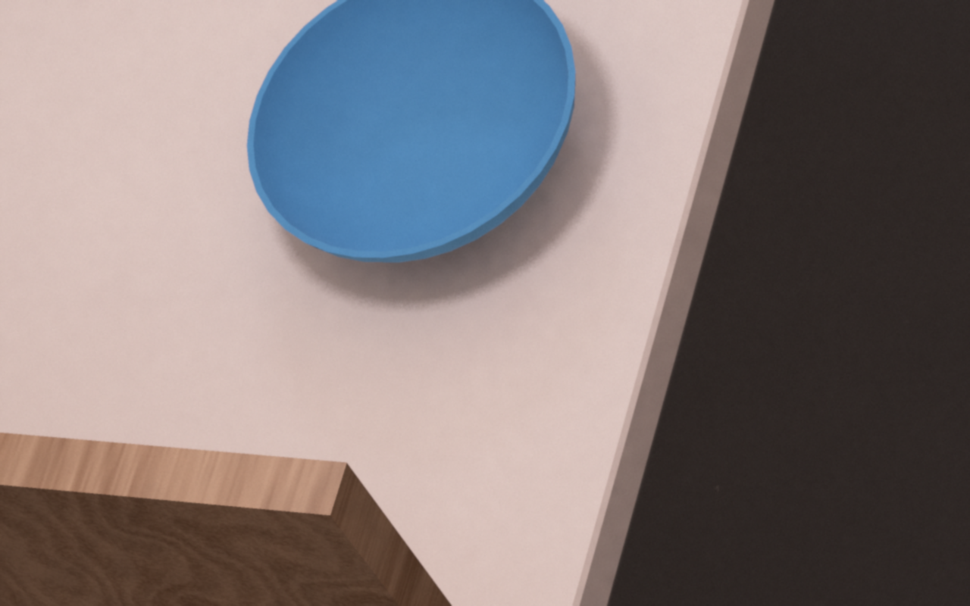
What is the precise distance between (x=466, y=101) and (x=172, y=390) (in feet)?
0.566

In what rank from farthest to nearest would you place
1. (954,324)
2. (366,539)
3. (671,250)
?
(954,324) > (671,250) > (366,539)

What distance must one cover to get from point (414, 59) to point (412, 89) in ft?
0.043

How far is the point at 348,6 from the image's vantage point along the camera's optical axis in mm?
1739

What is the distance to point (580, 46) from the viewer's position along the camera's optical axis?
5.677 feet

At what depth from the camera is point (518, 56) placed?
1.723 metres

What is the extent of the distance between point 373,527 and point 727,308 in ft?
3.290

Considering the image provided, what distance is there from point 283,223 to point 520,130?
0.353ft

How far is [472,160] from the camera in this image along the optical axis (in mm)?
1713

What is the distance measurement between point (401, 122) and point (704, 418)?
64.8 centimetres

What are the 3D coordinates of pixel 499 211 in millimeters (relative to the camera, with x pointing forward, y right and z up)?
(1653, 6, 37)

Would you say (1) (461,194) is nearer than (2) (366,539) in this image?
No

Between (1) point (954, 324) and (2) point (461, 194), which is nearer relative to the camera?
(2) point (461, 194)

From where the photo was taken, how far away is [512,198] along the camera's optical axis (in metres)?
1.654

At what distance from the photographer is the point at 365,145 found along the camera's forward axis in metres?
1.736

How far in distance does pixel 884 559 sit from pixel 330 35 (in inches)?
25.35

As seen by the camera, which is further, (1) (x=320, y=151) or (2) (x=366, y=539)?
(1) (x=320, y=151)

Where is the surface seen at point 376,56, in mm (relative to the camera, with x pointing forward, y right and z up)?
(1746, -46, 104)

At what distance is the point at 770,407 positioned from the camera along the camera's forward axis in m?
2.337

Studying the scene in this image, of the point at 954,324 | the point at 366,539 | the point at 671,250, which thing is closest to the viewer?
the point at 366,539

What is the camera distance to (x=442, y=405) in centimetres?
165.8

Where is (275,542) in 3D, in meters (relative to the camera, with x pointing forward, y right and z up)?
(1.399, -0.071, -0.081)

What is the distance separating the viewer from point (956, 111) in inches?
94.48
